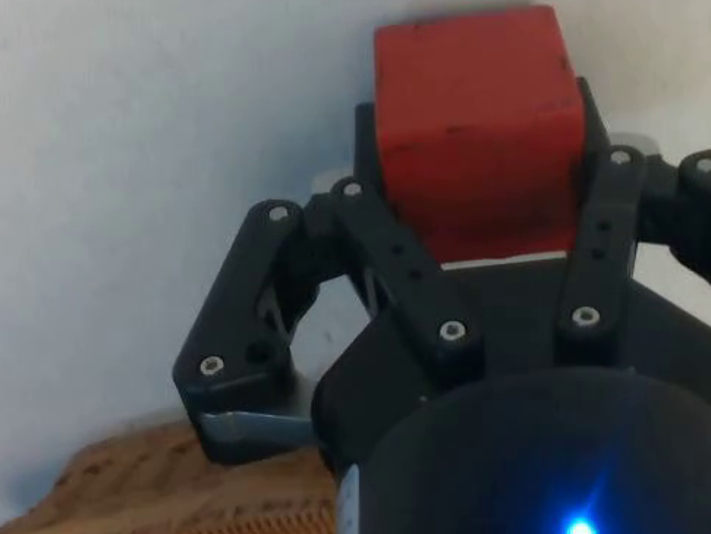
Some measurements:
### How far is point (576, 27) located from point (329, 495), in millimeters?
approximately 190 millimeters

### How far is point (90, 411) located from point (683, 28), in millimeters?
approximately 295 millimeters

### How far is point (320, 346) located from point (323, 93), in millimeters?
approximately 129 millimeters

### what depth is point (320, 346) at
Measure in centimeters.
approximately 37.1 centimeters

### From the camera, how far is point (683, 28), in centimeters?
approximately 25.9 centimeters

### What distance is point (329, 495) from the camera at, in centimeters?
approximately 33.8 centimeters

